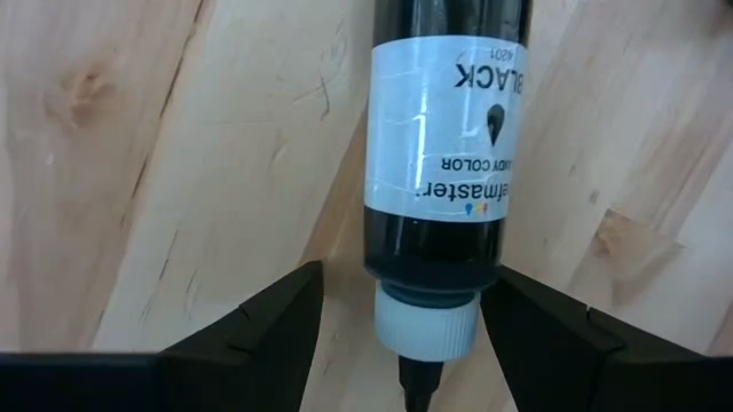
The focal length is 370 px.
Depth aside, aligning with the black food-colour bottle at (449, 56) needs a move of 0.5 cm right and 5.9 cm up.
